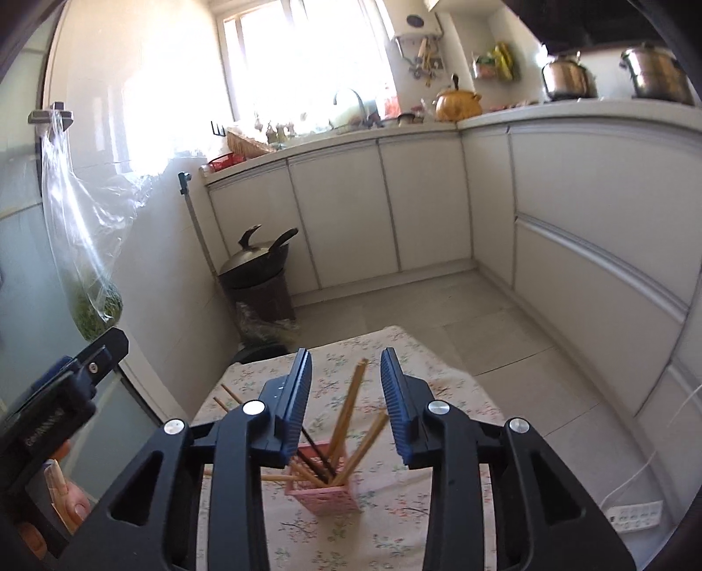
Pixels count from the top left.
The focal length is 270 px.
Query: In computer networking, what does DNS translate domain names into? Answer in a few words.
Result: IP addresses
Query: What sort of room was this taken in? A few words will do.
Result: A kitchen
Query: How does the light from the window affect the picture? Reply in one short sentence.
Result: The window is overexposed and casts a bright glare on the nearby wall.
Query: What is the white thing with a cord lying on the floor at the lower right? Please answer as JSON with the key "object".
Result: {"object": "power strip"}
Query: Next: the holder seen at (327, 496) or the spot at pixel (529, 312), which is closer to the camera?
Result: the holder seen at (327, 496)
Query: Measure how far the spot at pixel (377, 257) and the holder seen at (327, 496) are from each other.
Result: 112.2 centimetres
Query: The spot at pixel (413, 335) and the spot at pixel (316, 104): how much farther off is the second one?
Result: 41.1 centimetres
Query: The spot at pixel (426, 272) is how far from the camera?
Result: 133.7 centimetres
